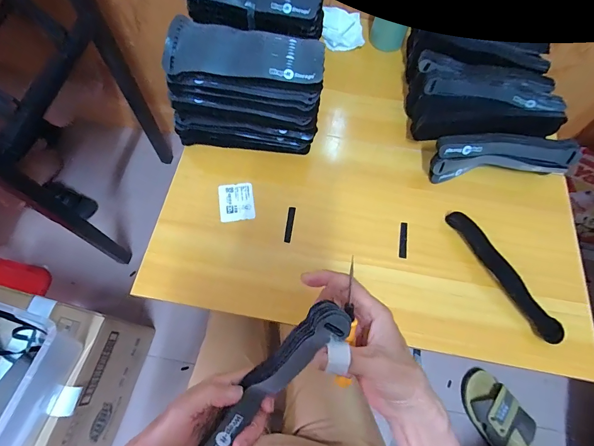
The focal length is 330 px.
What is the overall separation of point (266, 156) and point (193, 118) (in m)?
0.118

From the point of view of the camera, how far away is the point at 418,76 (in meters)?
0.517

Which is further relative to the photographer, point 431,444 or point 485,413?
point 485,413

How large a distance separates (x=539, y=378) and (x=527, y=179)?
646mm

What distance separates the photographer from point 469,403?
832 mm

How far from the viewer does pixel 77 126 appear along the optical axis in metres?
1.013

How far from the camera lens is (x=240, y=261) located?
17.25 inches

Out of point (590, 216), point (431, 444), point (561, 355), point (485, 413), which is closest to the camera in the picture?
point (431, 444)

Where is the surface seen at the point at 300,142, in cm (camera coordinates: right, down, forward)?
(0.4, -12.1, 48.6)

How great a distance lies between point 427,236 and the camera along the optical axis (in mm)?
473

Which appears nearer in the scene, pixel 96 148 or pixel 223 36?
pixel 223 36

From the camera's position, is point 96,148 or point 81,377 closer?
point 81,377

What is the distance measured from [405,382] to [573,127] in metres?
0.889

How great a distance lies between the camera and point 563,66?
26.46 inches

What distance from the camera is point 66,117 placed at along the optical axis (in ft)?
2.894

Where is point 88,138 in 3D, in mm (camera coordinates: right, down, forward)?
(-682, -276, 1044)

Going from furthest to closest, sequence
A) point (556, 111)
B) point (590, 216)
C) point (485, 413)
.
1. point (590, 216)
2. point (485, 413)
3. point (556, 111)

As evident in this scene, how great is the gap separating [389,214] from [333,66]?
0.352 m

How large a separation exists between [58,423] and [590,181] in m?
1.287

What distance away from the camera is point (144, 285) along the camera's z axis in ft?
1.356

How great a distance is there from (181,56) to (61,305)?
515mm

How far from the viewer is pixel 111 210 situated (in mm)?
1016

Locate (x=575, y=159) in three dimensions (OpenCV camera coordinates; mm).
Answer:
(391, -89, 469)
